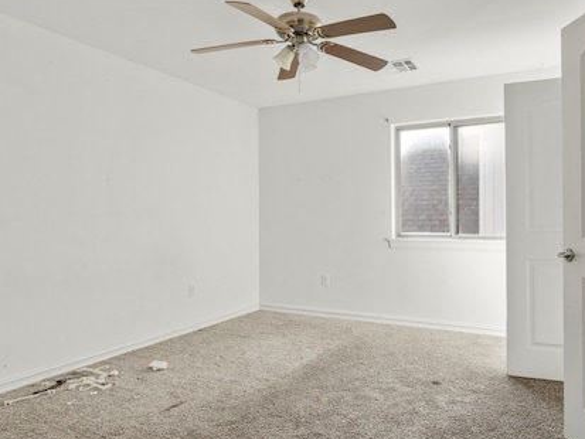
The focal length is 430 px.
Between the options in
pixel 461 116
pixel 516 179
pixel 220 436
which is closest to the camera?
pixel 220 436

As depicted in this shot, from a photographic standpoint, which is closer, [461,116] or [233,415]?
[233,415]

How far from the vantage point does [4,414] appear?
8.83 ft

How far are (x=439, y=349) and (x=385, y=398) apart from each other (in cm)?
110

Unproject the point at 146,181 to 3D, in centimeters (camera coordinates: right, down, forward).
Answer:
(-123, -33, 395)

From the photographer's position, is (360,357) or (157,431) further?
(360,357)

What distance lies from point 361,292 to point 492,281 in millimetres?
1350

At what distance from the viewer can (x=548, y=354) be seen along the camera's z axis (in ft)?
8.56

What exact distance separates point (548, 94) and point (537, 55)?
98 centimetres

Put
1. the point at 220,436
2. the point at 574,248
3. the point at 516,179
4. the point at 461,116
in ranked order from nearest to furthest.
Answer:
the point at 574,248, the point at 220,436, the point at 516,179, the point at 461,116

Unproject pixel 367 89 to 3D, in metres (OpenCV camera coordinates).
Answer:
(0.79, -1.34, 4.40)

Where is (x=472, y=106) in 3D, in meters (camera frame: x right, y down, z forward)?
(1.73, -1.08, 3.94)

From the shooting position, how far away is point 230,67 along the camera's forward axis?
3833 mm

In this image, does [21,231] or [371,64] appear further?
[21,231]

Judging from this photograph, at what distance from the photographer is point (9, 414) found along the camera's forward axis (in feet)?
8.83

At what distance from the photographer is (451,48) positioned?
3251 mm

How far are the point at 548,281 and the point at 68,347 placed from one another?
338 centimetres

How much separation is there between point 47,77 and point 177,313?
2.19m

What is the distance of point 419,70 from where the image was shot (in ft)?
12.3

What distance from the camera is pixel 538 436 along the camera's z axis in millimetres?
1987

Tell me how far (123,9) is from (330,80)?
6.14 ft

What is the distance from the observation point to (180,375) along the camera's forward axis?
3.15 meters

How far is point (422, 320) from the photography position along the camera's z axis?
4.16m
